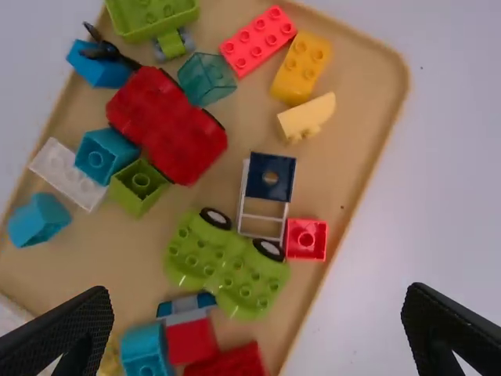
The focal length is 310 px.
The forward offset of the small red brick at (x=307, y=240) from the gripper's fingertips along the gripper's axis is 13.3 cm.
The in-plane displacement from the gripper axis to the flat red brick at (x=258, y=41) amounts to 0.1 cm to the right and 7.3 cm up.
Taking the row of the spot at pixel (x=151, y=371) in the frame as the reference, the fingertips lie above it.
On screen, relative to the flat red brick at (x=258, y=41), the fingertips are lower.
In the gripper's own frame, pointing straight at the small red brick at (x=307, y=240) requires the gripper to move down.
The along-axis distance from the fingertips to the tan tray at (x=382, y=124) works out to 19.3 cm.
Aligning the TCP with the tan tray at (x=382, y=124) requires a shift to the right.
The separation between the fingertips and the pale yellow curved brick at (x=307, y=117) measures 17.5 cm.
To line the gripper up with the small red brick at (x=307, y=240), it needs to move 3.9 cm to the right.
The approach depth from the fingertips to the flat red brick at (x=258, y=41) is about 21.4 cm.
